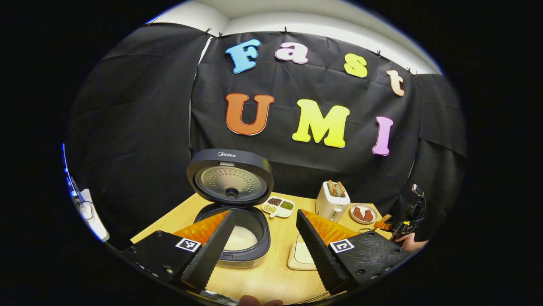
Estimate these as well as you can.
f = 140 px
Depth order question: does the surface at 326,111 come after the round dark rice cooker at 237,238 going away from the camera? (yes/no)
yes

